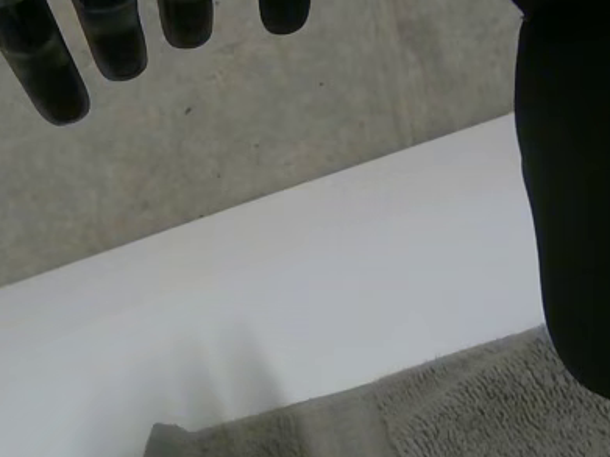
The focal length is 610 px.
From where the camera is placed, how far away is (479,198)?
482mm

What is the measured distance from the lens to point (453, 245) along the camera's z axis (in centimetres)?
42.3

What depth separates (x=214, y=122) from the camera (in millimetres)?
583

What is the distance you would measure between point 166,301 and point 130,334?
4.2cm

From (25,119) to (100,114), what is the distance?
2.45 inches

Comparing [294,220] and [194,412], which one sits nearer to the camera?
[194,412]

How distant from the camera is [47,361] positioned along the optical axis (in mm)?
414

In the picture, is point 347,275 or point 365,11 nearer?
point 347,275

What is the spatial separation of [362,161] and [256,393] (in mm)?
356

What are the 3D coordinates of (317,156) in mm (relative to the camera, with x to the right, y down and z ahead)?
(13, -71, 622)

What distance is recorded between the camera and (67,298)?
502 mm

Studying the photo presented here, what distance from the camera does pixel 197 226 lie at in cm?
58.4

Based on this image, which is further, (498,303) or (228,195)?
(228,195)

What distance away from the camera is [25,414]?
1.182 ft

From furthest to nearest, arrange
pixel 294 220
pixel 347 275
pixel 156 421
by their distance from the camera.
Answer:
pixel 294 220 → pixel 347 275 → pixel 156 421

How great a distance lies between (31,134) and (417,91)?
370 millimetres

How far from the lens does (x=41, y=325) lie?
1.535 ft

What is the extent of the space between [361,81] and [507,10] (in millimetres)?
174

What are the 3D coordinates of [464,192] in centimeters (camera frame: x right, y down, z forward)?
(13.0, -2.9, 50.3)

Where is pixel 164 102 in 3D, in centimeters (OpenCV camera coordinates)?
(-12.7, -11.4, 56.6)

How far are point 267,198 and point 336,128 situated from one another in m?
0.099

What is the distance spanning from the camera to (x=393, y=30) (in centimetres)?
61.1

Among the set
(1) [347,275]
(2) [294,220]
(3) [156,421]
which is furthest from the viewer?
(2) [294,220]
